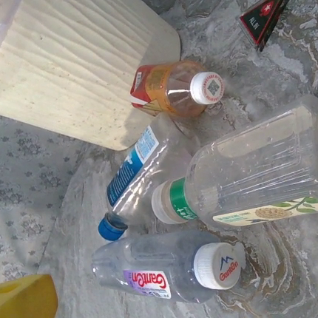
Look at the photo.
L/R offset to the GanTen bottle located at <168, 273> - left: 0.020 metres
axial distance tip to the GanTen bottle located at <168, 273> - 0.088 metres
